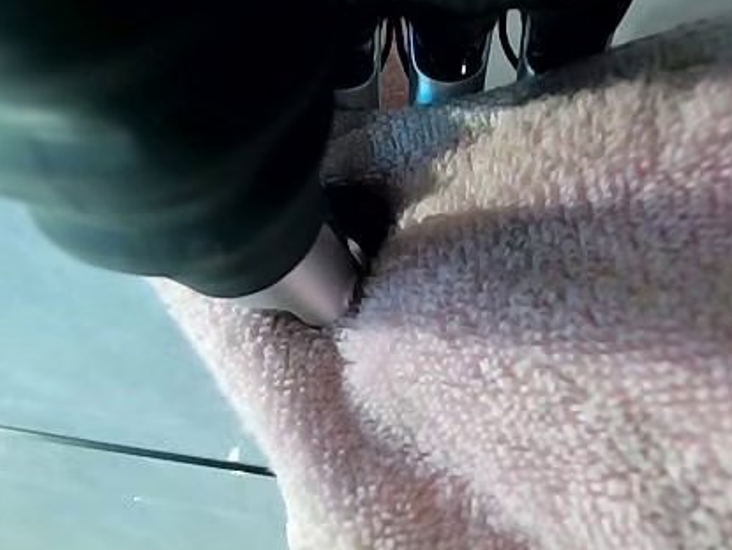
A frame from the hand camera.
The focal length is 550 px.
range to the surface at 371,457: 8.6 cm.
range to the surface at 113,235: 7.5 cm.
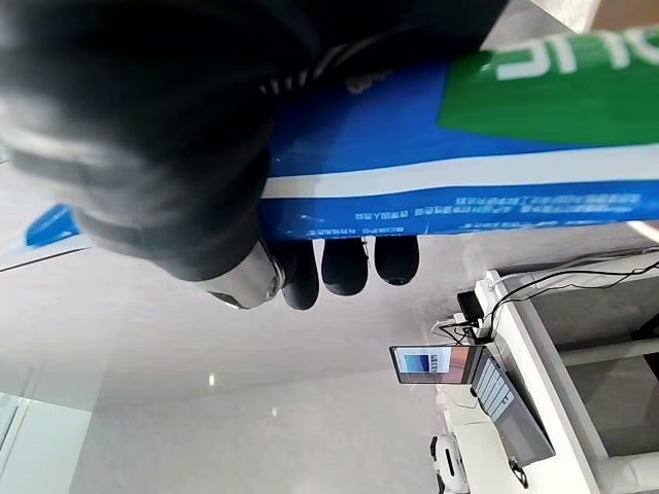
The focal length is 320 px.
range to the surface at 555,45: 6.9 cm.
range to the surface at 422,228: 8.8 cm.
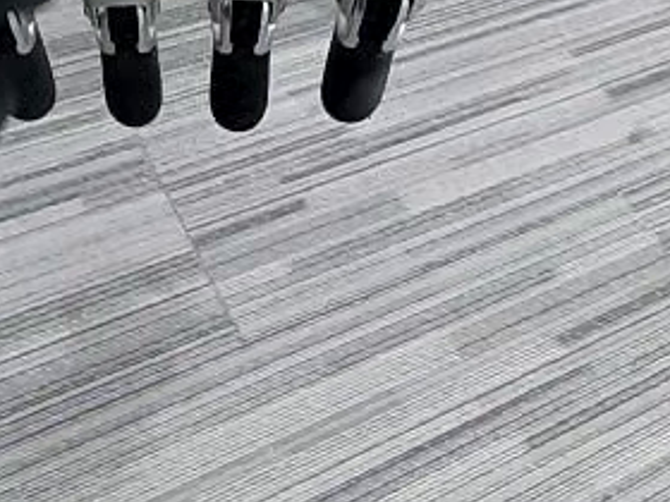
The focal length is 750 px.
range to the surface at 664,433: 74.1 cm.
range to the surface at 460,359: 72.3 cm.
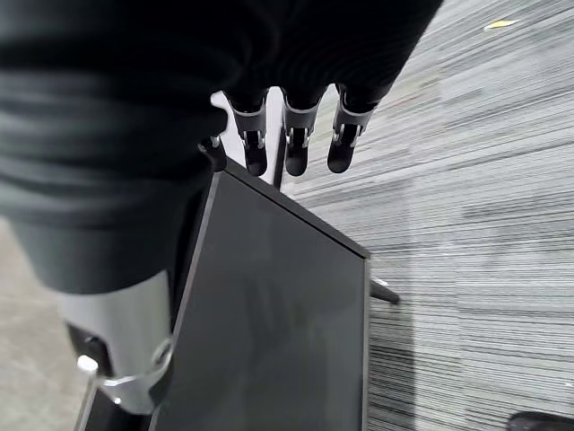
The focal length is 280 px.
range to the surface at 430,321: 61.1 cm.
range to the surface at 136,363: 8.0 cm.
